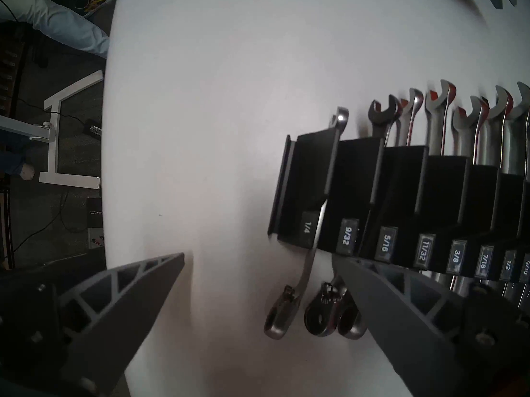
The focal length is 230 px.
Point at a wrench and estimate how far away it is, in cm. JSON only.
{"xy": [381, 120], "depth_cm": 11.8}
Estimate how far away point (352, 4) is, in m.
0.13
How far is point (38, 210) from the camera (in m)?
1.16
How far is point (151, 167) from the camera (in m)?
0.14
